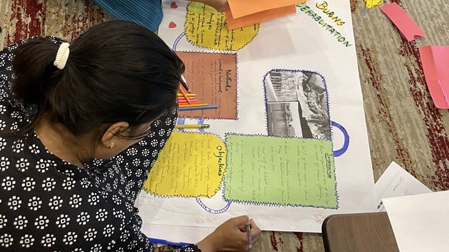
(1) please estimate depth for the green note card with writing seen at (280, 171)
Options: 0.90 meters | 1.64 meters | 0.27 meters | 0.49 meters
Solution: 1.64 meters
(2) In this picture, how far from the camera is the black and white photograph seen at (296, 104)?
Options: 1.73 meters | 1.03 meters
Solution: 1.73 meters
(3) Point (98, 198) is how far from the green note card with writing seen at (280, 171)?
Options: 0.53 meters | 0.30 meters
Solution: 0.53 meters
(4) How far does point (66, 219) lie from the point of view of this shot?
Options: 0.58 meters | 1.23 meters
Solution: 1.23 meters
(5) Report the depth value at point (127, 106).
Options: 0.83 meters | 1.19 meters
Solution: 1.19 meters
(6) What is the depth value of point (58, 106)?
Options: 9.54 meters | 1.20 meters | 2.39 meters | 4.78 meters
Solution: 1.20 meters
